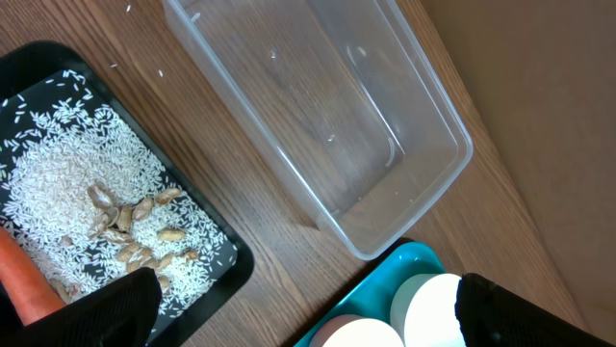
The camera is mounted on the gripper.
In the wrist camera image, what side-to-side and up-down translation aligns the tool tip with the black tray seen at column 41, row 58? Left by 22.3 centimetres / up by 4.5 centimetres
What is the Euclidean distance from the gripper fingertips to the carrot? 27.8 centimetres
Must the jaws be moved left so they line up with the teal tray seen at column 411, row 260? True or false? False
Would the teal tray seen at column 411, row 260 remain out ahead of the end effector after it moves 62 centimetres forward? True or false? False
Is the black tray seen at column 41, row 58 beyond where the jaws end up after a 40 centimetres advance along their pointing direction? True or false? False
